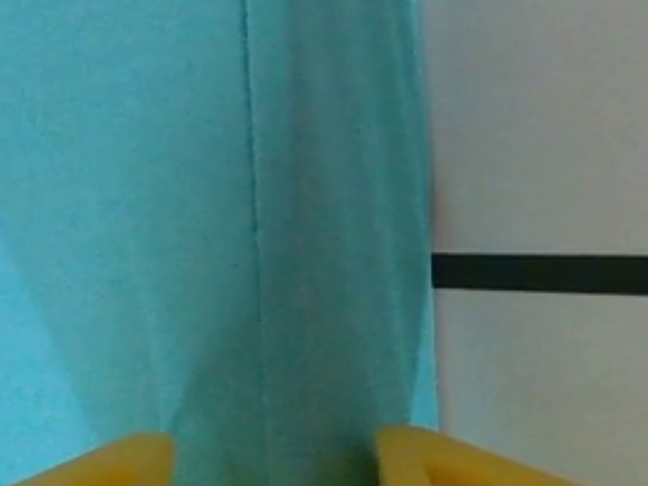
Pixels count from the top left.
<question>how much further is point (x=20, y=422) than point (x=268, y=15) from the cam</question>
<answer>roughly 0.024 m</answer>
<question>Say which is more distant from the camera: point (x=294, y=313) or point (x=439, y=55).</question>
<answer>point (x=439, y=55)</answer>
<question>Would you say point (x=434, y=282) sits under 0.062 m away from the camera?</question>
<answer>no</answer>
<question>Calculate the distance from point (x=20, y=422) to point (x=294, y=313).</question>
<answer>roughly 0.044 m</answer>
